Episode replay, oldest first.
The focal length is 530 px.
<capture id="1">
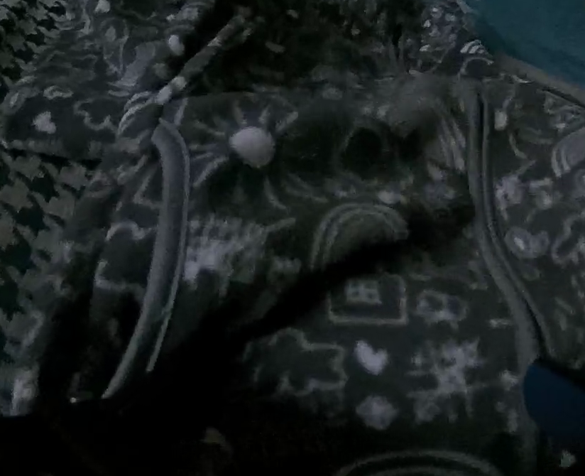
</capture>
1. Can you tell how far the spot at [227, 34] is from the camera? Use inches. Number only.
10.3
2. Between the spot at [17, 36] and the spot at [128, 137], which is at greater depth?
spot at [17, 36]
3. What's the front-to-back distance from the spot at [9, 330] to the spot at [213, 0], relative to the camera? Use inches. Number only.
3.7
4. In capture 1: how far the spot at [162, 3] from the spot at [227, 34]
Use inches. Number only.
2.6
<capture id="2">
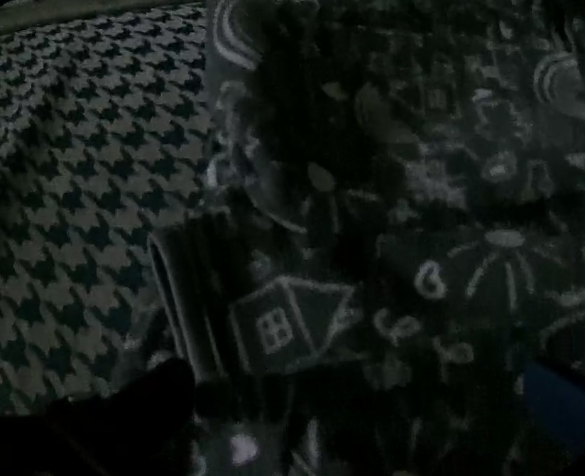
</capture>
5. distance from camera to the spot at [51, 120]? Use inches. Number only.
11.9
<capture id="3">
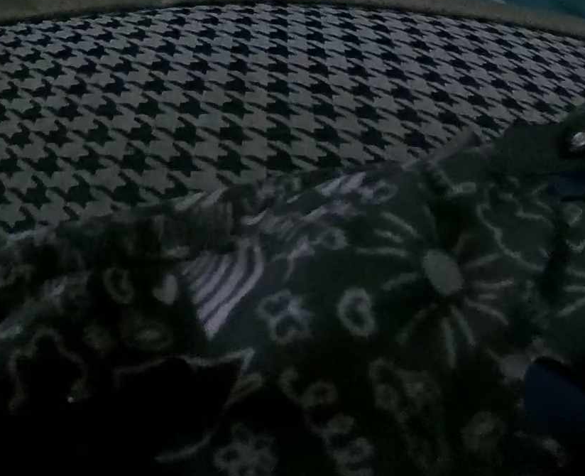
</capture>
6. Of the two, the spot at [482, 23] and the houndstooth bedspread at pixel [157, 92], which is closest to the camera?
houndstooth bedspread at pixel [157, 92]
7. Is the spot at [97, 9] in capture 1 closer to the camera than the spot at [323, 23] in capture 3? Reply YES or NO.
YES
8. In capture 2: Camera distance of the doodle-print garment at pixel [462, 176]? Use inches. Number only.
8.3
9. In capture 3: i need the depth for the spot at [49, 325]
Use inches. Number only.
6.0
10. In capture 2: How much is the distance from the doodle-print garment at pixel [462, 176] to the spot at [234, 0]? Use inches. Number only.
5.8
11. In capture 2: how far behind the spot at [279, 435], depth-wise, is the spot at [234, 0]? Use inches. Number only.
3.8
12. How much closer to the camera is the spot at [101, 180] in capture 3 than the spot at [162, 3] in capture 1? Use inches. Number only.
1.8
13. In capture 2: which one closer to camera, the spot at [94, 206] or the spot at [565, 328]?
spot at [565, 328]
